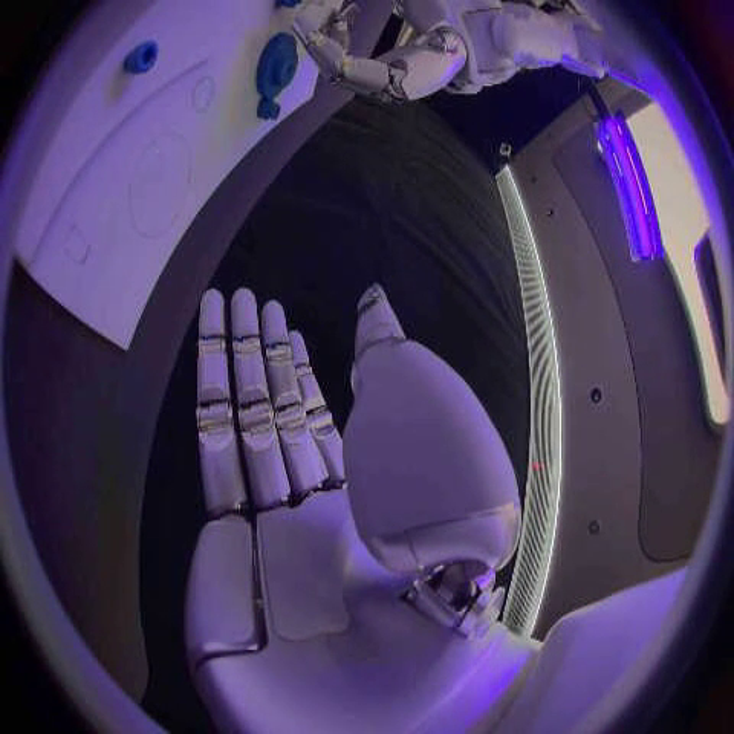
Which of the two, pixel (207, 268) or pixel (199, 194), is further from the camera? Pixel (207, 268).
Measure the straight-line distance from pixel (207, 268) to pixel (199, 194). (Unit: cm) About 8.5 centimeters.
